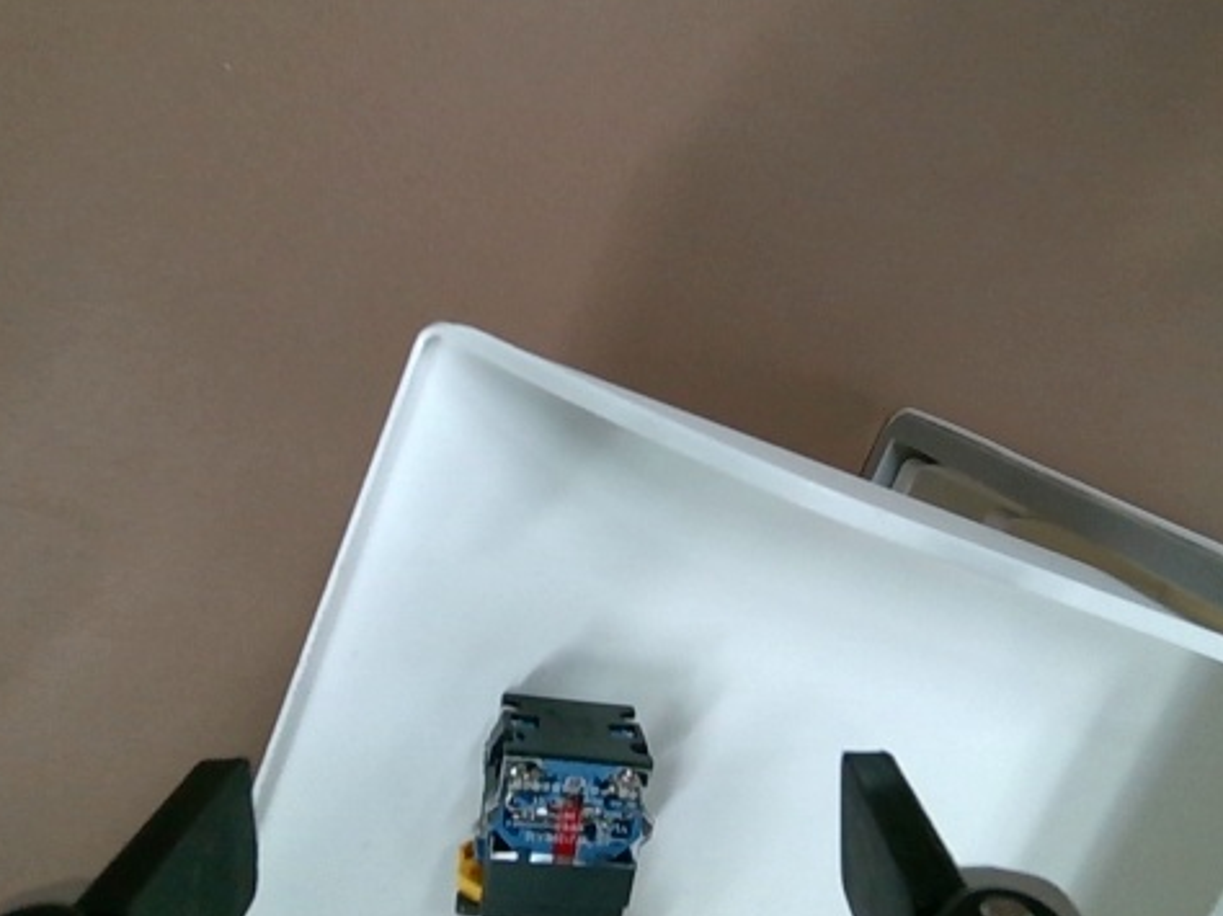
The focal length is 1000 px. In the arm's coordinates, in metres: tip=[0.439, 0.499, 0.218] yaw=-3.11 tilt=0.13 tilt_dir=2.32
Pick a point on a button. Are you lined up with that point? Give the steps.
Button: at (566, 803)
Going straight down, the gripper lands at: (535, 591)
Gap right in the picture ≈ 0.005 m
Gap up in the picture ≈ -0.036 m
Picture right, in the arm's axes = (cos(yaw), sin(yaw)) = (cos(-3.11), sin(-3.11)) = (-1.000, -0.032)
Picture up, in the arm's axes = (-sin(yaw), cos(yaw)) = (0.032, -1.000)
Move = gap right × picture right + gap up × picture up = 0.005 × (-1.000, -0.032) + (-0.036) × (0.032, -1.000) = (-0.006, 0.036) m
New position = tip + move = (0.439, 0.499) + (-0.006, 0.036) = (0.433, 0.535) m
Distance to move = √((-0.006)² + 0.036²) = 0.036 m
Lined up (within 0.02 m)? 0.036 ≥ 0.02, so no
